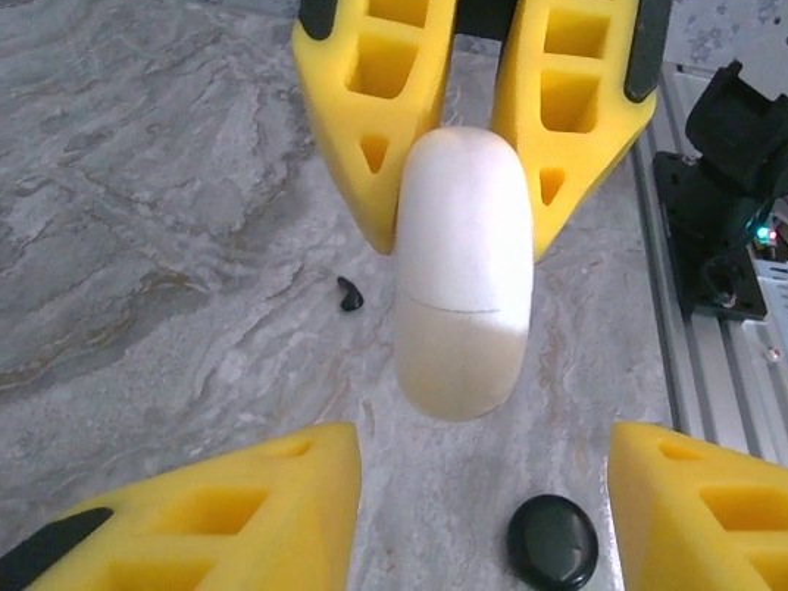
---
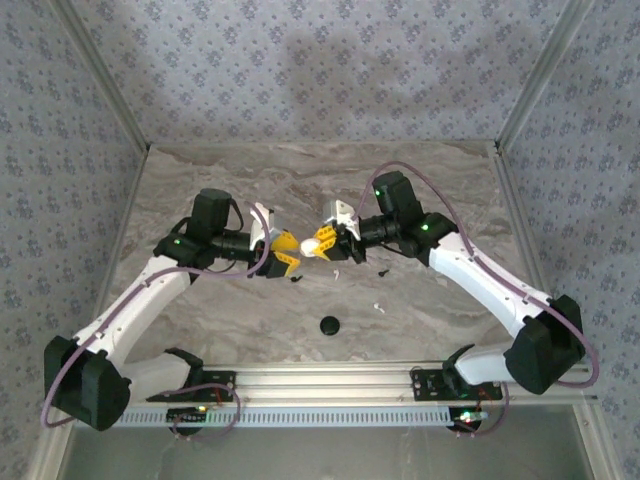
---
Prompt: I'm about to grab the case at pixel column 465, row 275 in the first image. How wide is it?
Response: 19 mm

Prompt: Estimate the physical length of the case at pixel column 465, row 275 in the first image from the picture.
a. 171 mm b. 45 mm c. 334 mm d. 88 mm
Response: b. 45 mm

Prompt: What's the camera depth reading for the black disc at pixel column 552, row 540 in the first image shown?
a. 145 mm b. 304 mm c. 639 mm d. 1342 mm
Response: b. 304 mm

